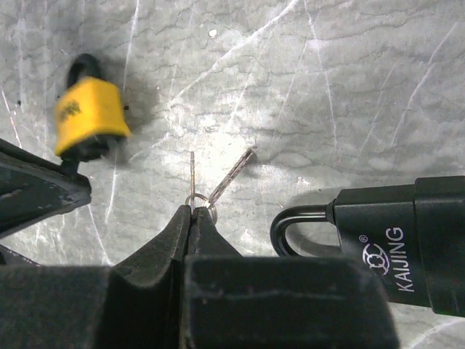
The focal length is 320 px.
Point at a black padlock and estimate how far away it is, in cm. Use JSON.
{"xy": [402, 248], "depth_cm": 12.6}
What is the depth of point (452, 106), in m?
0.12
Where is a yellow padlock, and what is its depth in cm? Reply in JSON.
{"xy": [91, 117], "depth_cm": 17.8}
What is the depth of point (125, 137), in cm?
20.2
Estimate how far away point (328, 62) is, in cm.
13.7
